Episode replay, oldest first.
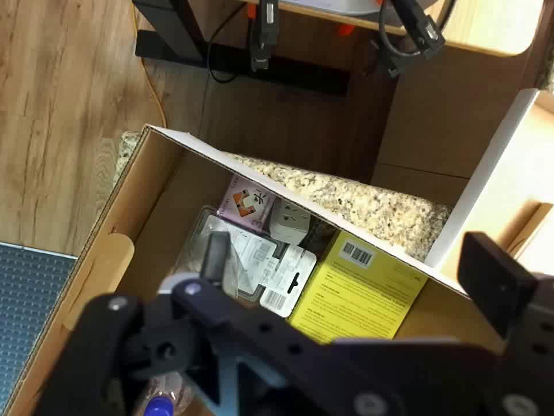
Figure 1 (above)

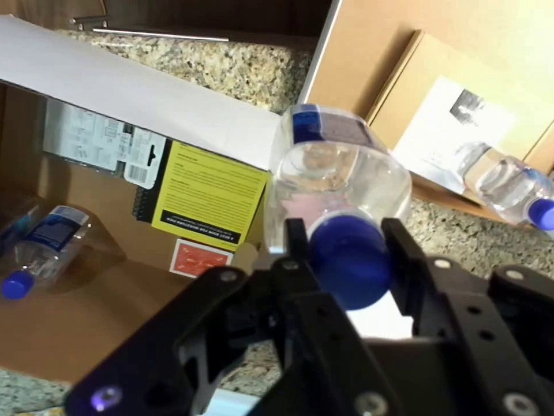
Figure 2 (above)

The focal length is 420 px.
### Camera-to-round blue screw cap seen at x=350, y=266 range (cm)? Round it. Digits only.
15

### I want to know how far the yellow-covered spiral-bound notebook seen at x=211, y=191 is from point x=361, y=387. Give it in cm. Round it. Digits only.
54

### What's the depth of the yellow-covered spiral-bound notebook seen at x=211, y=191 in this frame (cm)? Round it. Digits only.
60

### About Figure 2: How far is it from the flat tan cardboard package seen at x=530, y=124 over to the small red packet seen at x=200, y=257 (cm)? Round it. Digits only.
51

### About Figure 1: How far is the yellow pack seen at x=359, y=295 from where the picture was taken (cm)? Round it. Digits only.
59

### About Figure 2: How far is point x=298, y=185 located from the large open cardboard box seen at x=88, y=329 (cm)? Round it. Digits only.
46

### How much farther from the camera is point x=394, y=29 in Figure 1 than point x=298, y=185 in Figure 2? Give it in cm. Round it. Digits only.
33

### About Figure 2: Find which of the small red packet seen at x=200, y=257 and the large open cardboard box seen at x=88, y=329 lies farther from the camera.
small red packet

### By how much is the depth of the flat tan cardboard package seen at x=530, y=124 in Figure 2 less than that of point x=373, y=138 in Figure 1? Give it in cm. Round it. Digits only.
89

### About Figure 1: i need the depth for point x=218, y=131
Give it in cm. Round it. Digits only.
144

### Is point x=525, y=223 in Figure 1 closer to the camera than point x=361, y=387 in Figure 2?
no

